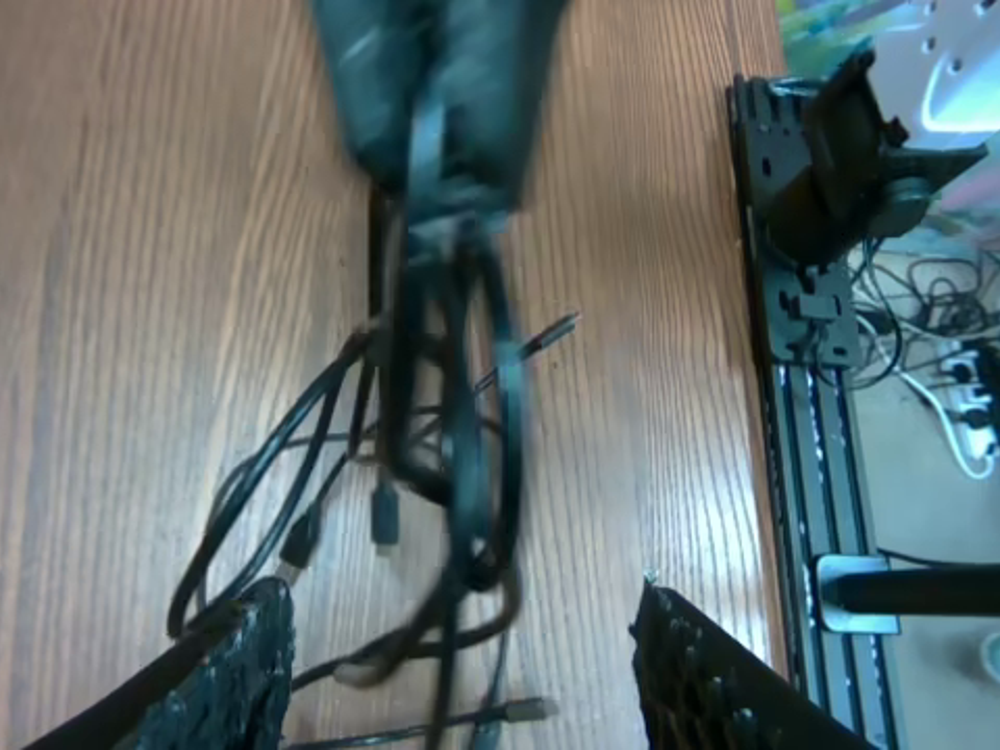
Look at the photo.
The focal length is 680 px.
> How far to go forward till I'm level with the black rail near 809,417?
About 325 millimeters
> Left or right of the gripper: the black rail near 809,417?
Right
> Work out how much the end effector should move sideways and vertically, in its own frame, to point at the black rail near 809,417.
Right: 223 millimeters / down: 153 millimeters
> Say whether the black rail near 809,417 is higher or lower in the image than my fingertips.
Higher
